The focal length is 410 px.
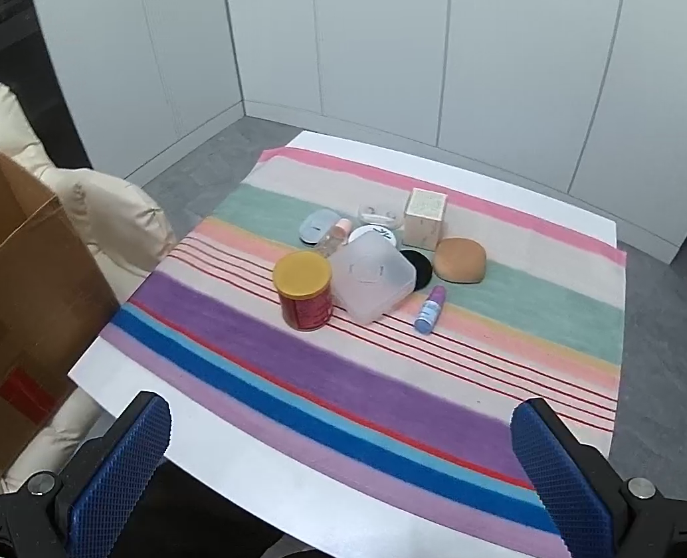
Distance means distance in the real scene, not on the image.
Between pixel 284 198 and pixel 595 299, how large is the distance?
428 mm

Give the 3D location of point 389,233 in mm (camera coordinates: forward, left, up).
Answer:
(483, -54, 54)

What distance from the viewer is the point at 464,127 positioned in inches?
47.19

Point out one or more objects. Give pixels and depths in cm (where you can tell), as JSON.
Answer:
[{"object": "black disc", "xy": [418, 266], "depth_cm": 45.3}, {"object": "clear plastic container", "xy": [373, 274]}]

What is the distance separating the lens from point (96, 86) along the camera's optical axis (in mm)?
1026

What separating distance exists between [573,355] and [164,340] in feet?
1.439

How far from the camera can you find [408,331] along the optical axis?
410mm

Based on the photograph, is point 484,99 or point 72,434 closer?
point 72,434

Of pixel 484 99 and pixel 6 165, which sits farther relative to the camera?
pixel 484 99

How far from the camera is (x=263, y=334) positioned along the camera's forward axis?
1.356 feet

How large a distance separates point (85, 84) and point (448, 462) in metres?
1.357

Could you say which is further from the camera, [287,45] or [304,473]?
[287,45]

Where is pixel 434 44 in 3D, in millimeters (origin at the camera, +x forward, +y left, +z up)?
(1049, -271, 696)

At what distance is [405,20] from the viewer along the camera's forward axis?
3.408 feet

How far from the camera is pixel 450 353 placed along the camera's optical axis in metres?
0.391

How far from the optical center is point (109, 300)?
436mm

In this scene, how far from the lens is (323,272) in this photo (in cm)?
38.6

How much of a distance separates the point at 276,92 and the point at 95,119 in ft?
2.387
